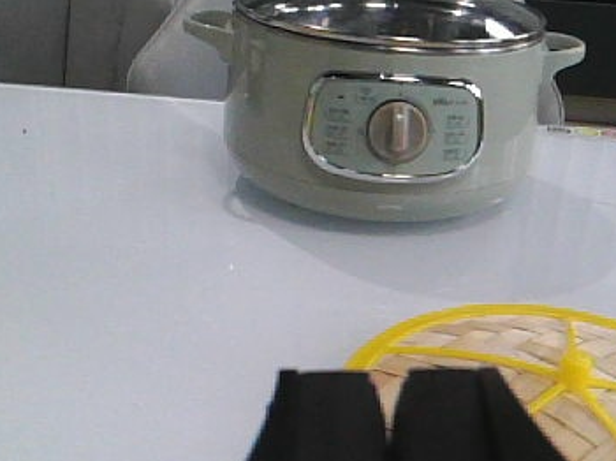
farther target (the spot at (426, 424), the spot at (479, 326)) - The spot at (479, 326)
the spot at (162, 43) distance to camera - 96.3 centimetres
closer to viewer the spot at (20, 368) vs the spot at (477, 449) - The spot at (477, 449)
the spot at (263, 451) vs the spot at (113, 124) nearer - The spot at (263, 451)
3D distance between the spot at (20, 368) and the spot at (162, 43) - 57.6 centimetres
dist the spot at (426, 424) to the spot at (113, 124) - 74.0 centimetres
